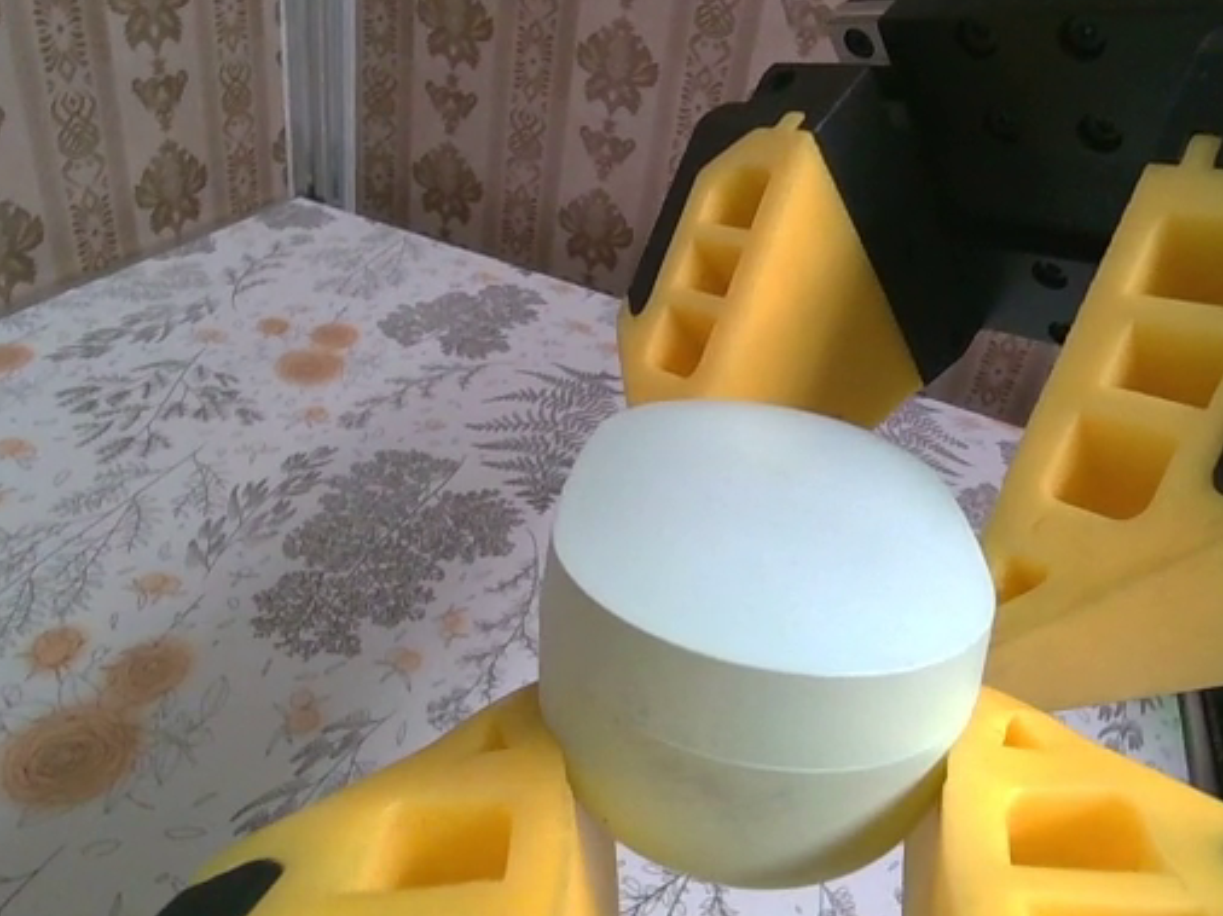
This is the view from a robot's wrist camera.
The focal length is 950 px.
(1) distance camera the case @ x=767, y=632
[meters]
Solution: 0.067
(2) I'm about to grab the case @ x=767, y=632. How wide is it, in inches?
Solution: 1.4
